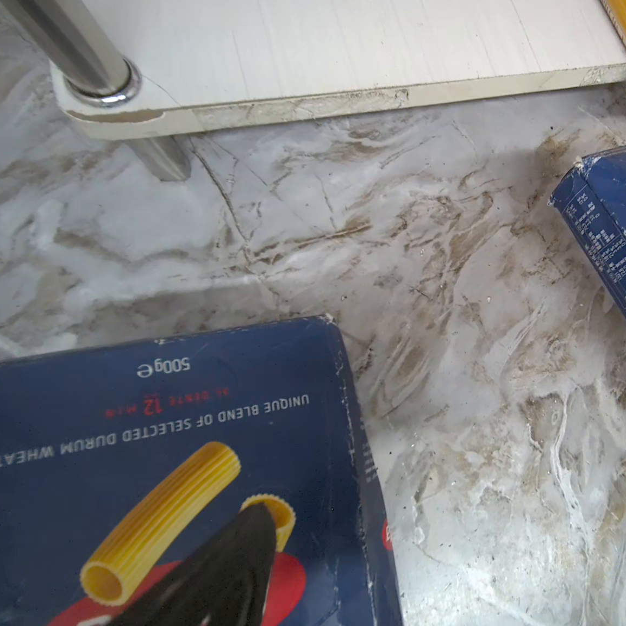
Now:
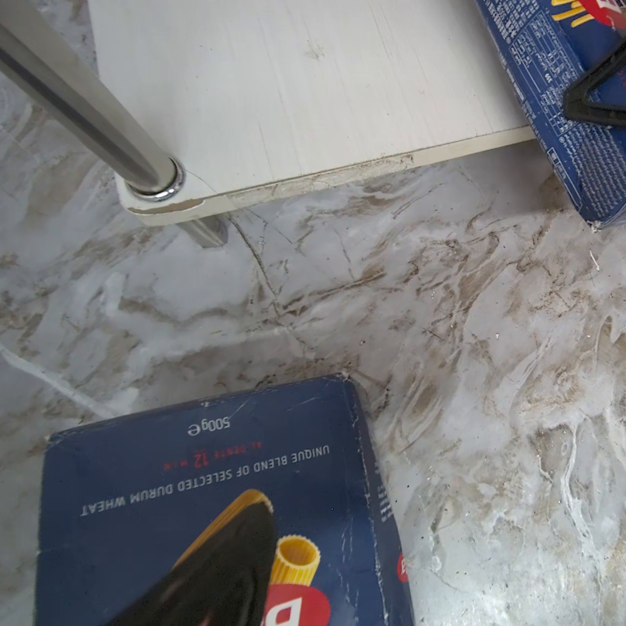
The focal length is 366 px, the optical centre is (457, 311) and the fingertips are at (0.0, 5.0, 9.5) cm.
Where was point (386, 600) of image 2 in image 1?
[370, 568]
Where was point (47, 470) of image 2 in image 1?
out of view
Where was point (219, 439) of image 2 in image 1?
[176, 383]
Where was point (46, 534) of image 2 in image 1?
out of view
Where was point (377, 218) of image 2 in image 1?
[363, 166]
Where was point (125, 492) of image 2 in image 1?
[53, 440]
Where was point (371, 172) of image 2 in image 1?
[362, 105]
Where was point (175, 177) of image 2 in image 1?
[129, 82]
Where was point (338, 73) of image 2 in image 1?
out of view
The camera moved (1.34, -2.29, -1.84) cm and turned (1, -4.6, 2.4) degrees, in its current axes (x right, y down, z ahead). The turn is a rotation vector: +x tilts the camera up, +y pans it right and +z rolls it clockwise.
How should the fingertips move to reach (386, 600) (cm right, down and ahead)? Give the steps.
Match in image 1: (370, 568)
Lens distortion: small
Without the rotation = (370, 568) rotated by (-1, 4.6, -2.4) degrees = (411, 577)
Parallax in x = 411 − 386 = 25 px
Pixels from centre = 411 − 457 = -46 px
Depth = (focal length × move right − pixels from centre × move ahead) ÷ parallax = (366 × 1.34 − (-46) × (-1.84)) ÷ 25 = (490.44 − 84.64) ÷ 25 = 405.8 ÷ 25 = 16.2 cm
Right of the camera ≈ -3.2 cm
Down from the camera ≈ 11.9 cm
Offset = (right, down, depth) − fingertips = (-3.2, 11.9, 16.2) − (0.0, 5.0, 9.5) = (-3.2, 6.9, 6.7) cm
Between the fingers? no
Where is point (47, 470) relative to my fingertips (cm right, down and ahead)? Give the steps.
Match in image 1: out of view, so can't triangulate
Depth ≈ 16.2 cm
Right of the camera ≈ -18.2 cm
Down from the camera ≈ 6.5 cm
Offset = (right, down, depth) − fingertips = (-18.2, 6.5, 16.2) − (0.0, 5.0, 9.5) = (-18.2, 1.5, 6.7) cm
Between the fingers? no
